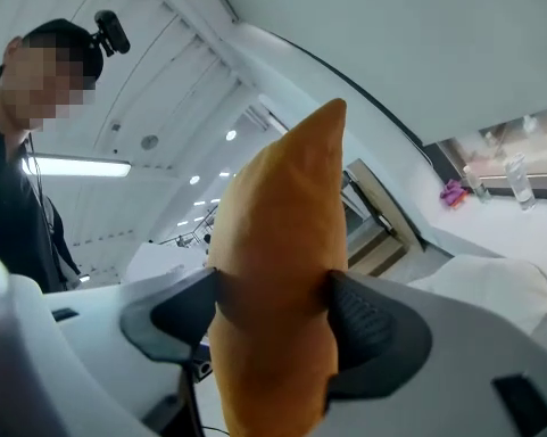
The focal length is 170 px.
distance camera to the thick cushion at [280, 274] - 8 centimeters
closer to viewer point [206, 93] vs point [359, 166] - point [359, 166]
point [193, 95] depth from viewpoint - 171 centimeters
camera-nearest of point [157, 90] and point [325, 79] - point [325, 79]
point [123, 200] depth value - 233 centimeters
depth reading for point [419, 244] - 126 centimeters
